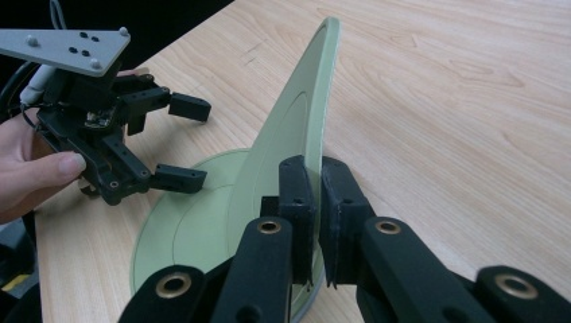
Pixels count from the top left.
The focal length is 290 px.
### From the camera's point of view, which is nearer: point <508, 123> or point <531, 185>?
point <531, 185>

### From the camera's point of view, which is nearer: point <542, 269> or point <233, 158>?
point <542, 269>

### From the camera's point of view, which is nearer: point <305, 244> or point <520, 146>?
point <305, 244>

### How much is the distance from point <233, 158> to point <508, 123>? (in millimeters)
217 mm

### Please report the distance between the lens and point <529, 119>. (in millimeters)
210 mm

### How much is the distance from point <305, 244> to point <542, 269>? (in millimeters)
163 mm

